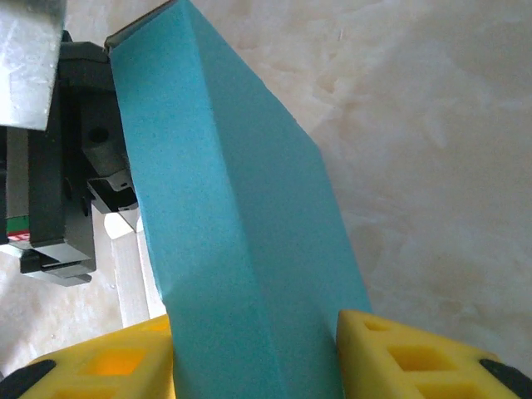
How far do I need to slide sideways to line up with the creased blue strip @ (224, 208)? (Unit: inches) Answer: Left by 0.4 in
Estimate the camera's range to the creased blue strip @ (224, 208). (Unit: inches) Answer: ~2.7 in
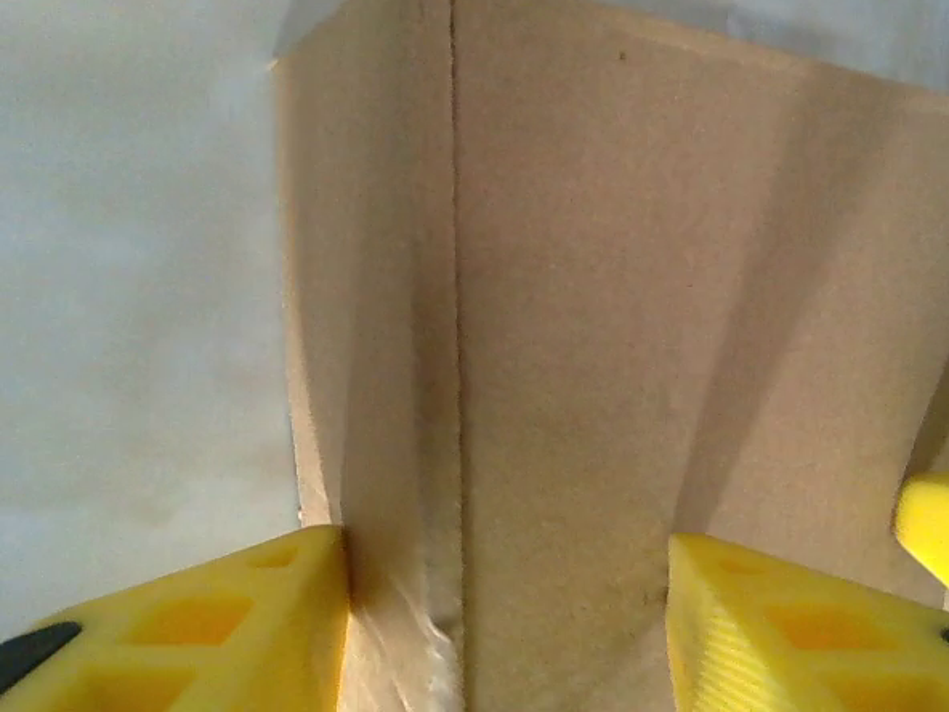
How far do I need to slide sideways to line up with the box @ (642, 297)? (Unit: inches) Answer: Right by 0.7 in
Estimate the camera's range to the box @ (642, 297). (Unit: inches) Answer: ~3.3 in
